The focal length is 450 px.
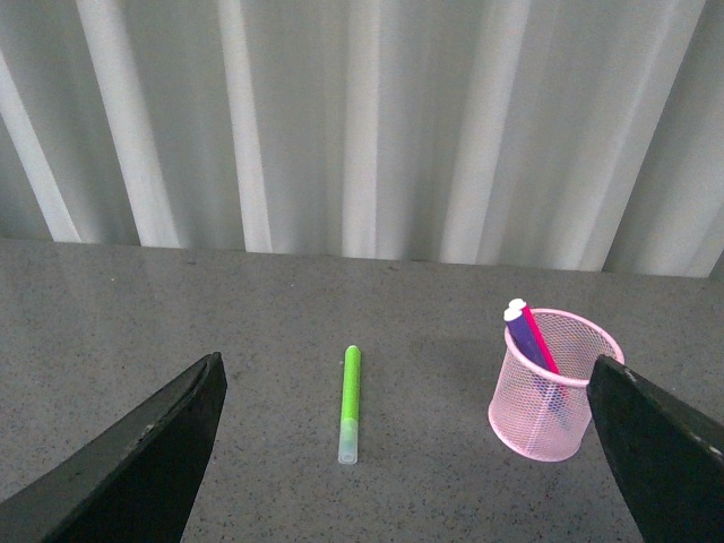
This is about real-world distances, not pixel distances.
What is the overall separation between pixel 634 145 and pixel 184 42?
1.870ft

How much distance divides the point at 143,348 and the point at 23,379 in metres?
0.108

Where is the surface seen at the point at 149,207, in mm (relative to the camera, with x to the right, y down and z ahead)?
(-297, -99, 627)

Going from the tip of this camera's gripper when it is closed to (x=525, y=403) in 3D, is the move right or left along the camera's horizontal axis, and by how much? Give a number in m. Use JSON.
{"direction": "right", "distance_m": 0.120}

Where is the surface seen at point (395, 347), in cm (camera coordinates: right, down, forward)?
(3.6, 7.6, 49.3)

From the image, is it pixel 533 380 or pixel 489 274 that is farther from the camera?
pixel 489 274

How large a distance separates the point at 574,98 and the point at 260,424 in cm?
53.7

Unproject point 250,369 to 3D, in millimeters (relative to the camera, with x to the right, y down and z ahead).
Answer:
(-113, 92, 456)

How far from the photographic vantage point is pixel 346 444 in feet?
1.229

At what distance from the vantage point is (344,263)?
65.0 cm

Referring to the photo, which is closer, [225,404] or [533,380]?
[533,380]

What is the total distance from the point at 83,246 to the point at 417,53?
0.550 metres

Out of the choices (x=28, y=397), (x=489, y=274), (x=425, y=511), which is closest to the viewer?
(x=425, y=511)

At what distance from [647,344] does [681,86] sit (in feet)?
1.065

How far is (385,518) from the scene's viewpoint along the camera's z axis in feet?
1.075

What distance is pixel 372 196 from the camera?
0.600m

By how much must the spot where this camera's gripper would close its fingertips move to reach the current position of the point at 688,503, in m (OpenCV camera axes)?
(0.044, 0.015, -0.029)

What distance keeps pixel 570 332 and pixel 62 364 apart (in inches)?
19.30

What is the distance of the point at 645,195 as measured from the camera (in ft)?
2.079

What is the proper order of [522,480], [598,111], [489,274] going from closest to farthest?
1. [522,480]
2. [598,111]
3. [489,274]

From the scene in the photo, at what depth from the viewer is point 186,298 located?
22.01 inches

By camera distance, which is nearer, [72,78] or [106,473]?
[106,473]

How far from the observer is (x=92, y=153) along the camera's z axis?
632 mm

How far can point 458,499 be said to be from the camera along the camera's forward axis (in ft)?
1.126

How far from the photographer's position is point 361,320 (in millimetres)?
533

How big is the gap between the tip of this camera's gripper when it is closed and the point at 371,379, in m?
0.357

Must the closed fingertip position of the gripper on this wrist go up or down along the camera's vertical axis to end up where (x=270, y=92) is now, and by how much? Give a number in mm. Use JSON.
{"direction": "up", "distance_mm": 246}
